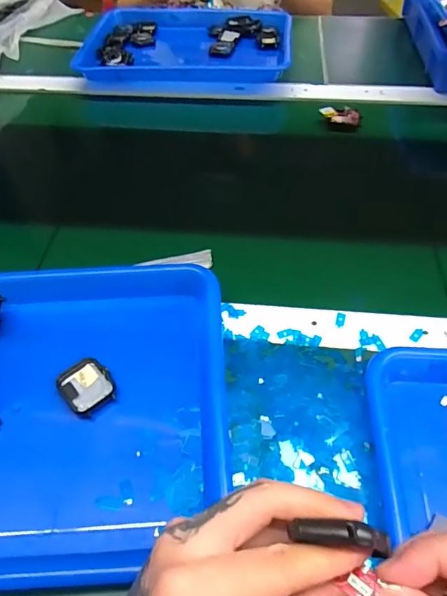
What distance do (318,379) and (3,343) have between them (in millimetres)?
275

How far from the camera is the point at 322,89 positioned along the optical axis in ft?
2.19

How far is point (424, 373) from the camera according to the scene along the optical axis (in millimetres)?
357

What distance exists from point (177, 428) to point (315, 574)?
17.6 centimetres

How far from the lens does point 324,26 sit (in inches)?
32.78

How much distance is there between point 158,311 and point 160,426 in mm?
106

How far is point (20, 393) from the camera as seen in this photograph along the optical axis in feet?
1.19

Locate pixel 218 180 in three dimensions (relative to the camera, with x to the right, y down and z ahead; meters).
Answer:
(-0.012, -0.313, 1.186)

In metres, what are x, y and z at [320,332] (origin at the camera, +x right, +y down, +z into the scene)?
(0.087, 0.031, 0.398)

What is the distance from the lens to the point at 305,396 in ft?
1.18

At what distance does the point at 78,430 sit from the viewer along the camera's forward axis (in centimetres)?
34.6

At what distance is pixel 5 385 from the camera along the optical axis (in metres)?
0.37

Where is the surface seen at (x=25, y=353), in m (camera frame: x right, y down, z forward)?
(-0.172, 0.049, 0.385)

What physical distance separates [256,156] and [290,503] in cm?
104.8

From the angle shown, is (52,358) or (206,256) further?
(206,256)

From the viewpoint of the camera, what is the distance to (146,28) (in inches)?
29.78

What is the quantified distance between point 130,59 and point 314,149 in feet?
1.87

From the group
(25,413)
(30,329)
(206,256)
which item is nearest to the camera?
(25,413)

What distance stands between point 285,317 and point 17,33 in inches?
28.85

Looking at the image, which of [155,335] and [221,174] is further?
[221,174]

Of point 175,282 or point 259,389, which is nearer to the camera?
point 259,389

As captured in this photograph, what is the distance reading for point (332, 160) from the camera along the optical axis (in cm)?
112.8

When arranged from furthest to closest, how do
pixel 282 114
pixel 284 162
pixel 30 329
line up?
pixel 284 162, pixel 282 114, pixel 30 329
